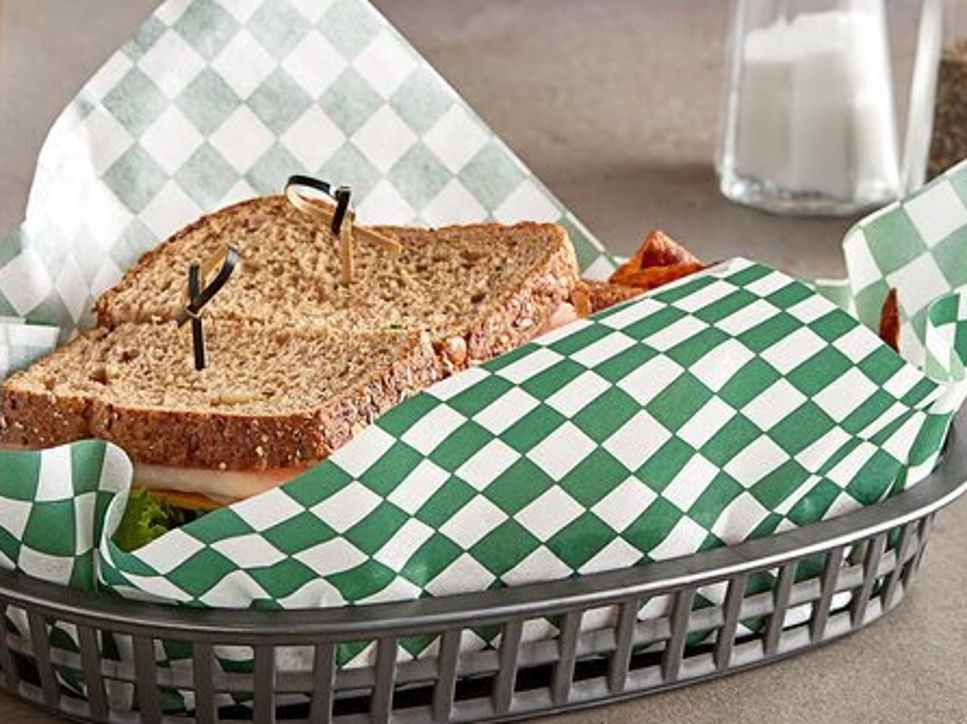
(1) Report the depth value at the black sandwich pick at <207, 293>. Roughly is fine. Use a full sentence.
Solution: Seen from the camera, the black sandwich pick at <207, 293> lies at a depth of 80 cm.
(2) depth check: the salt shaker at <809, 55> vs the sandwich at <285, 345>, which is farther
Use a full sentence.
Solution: Of the salt shaker at <809, 55> and the sandwich at <285, 345>, the one with the larger depth is the salt shaker.
